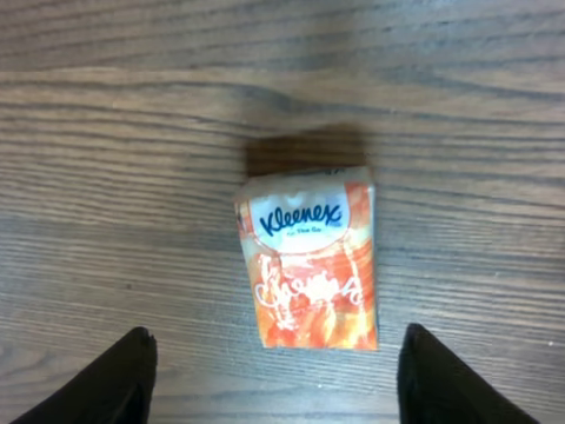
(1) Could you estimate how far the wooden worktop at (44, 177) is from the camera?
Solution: 18.0 centimeters
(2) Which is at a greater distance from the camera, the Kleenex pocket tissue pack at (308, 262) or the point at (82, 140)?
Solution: The point at (82, 140)
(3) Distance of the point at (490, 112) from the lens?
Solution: 14.3 centimeters
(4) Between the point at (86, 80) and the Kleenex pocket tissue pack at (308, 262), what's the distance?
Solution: 12.0 centimeters
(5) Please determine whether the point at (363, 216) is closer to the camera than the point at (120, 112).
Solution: Yes
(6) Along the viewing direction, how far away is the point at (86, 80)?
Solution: 15.8 centimeters
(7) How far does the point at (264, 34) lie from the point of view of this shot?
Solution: 14.2 centimeters
